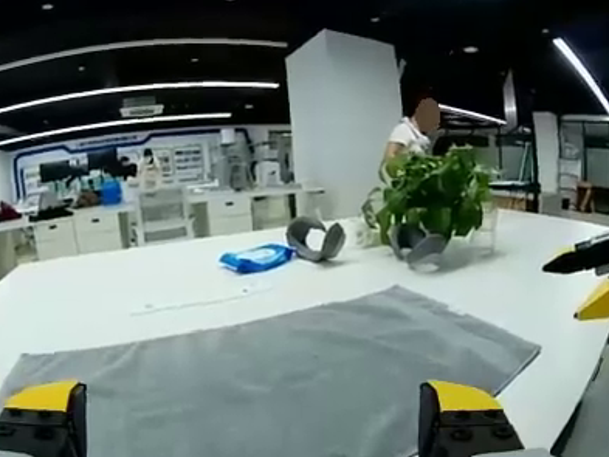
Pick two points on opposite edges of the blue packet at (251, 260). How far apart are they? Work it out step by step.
Actual size ≈ 18.5 cm
Edges: (224, 266), (293, 251)
Size in pixels = √((293 - 224)² + (266 - 251)²) = 71 px
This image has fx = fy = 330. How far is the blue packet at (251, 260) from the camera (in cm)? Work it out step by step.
Distance = focal length × actual size / size in pixels = 330 × 18.5 / 71 = 86.0 cm
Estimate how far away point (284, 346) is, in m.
0.447
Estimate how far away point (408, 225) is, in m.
0.795
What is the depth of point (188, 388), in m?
0.357
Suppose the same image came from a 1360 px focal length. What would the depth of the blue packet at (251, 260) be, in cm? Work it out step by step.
Distance = focal length × actual size / size in pixels = 1360 × 18.5 / 71 = 354.4 cm
